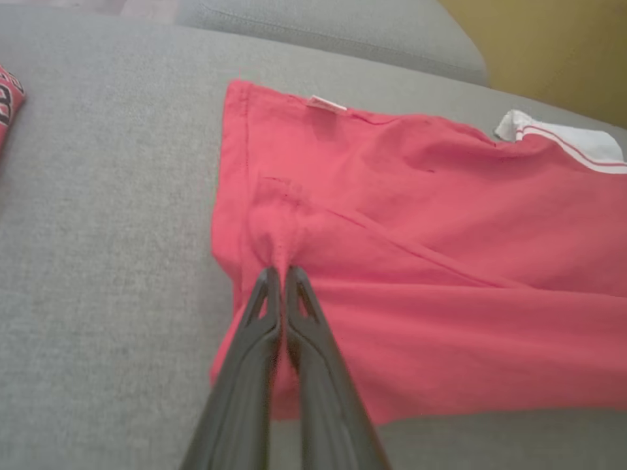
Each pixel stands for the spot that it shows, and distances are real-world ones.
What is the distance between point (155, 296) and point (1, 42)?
263 millimetres

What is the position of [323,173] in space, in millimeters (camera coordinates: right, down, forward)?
(6, -40, 213)

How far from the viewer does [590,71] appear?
56.0 cm

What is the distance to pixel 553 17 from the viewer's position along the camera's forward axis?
56.5cm

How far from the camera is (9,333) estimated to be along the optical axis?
115 millimetres

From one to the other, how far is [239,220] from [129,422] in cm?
9.8

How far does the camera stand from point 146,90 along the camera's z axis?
22.2 cm

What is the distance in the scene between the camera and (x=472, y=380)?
12.9 centimetres

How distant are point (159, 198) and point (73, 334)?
0.08 m

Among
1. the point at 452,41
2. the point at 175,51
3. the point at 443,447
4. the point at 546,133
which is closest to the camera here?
the point at 443,447

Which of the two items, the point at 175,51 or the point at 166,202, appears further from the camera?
the point at 175,51

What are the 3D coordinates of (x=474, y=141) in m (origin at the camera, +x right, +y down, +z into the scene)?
(0.120, -0.070, 0.252)

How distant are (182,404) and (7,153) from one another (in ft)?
0.56

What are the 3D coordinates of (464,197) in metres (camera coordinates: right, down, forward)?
(0.101, -0.025, 0.227)

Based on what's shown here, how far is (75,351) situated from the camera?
0.12 m

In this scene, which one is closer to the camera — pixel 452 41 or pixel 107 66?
pixel 107 66

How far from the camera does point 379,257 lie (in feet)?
0.48

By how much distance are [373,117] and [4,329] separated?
0.26 m

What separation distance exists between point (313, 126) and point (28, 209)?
7.39 inches

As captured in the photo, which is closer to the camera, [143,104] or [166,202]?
[166,202]

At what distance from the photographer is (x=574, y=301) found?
151 millimetres

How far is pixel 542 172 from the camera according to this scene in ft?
0.88

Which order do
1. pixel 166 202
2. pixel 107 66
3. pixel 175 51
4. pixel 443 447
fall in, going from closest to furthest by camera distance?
pixel 443 447
pixel 166 202
pixel 107 66
pixel 175 51
